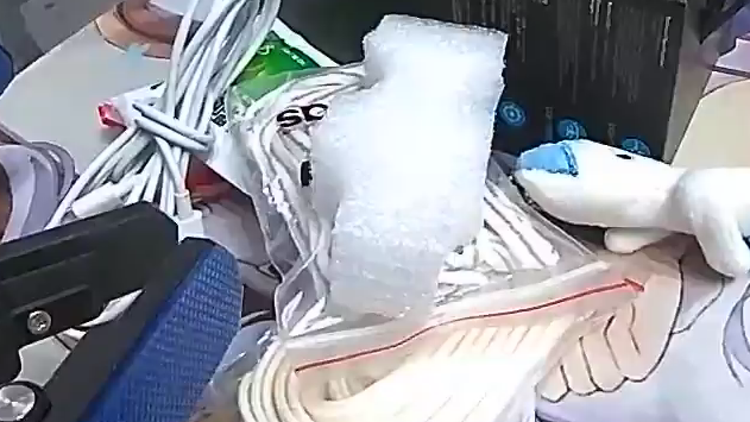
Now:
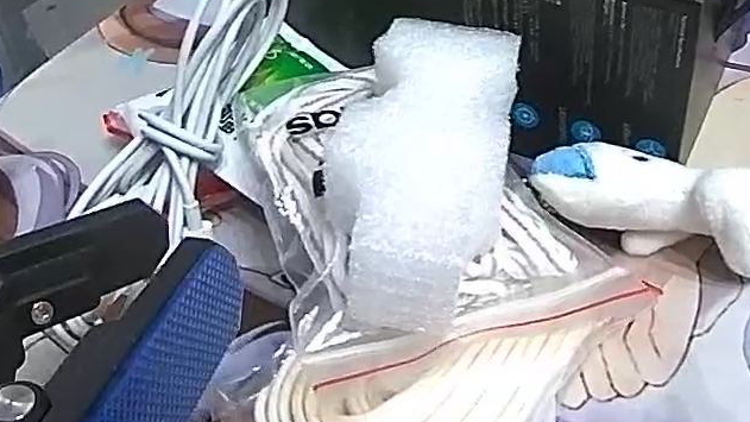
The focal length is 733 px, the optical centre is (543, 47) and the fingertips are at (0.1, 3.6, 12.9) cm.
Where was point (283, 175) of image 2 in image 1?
[272, 166]
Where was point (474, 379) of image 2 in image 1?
[455, 368]
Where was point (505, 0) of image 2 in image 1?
out of view
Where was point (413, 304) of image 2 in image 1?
[394, 291]
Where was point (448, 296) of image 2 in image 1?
[428, 284]
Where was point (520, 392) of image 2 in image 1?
[499, 382]
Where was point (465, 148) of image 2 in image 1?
[449, 141]
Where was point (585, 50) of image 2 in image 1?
[571, 50]
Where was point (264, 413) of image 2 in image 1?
[247, 396]
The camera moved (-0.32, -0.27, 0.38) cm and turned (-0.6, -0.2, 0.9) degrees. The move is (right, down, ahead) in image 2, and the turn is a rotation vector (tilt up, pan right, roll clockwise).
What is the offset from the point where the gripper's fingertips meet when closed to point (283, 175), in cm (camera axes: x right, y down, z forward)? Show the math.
In image 1: (272, 166)
Lens distortion: large, but it mostly cancels out here
Without the rotation = (272, 166) rotated by (0.6, 0.2, -0.9) degrees = (277, 162)
Parallax in y = 162 - 175 = -13 px
Pixels from centre = 162 - 47 = 115 px
Depth = (focal length · move down - pixels from centre · move ahead) / parallax = (733 · (-0.27) - 115 · 0.38) / (-13) = (-197.91 - 43.7) / (-13) = -241.61 / (-13) = 18.6 cm
Right of the camera ≈ -7.0 cm
Down from the camera ≈ 3.4 cm
From the fingertips = (right, down, depth) - fingertips = (-7.0, 3.4, 18.6) - (0.1, 3.6, 12.9) = (-7.1, -0.2, 5.7) cm
If I closed now, would that point be between the fingertips? no
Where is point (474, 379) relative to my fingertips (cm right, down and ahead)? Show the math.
In image 1: (455, 368)
Lens distortion: too large to triangulate
Estimated depth ≈ 14.7 cm
Right of the camera ≈ -1.5 cm
Down from the camera ≈ 7.2 cm
From the fingertips = (right, down, depth) - fingertips = (-1.5, 7.2, 14.7) - (0.1, 3.6, 12.9) = (-1.6, 3.6, 1.8) cm
If I closed now, would that point be between the fingertips? no
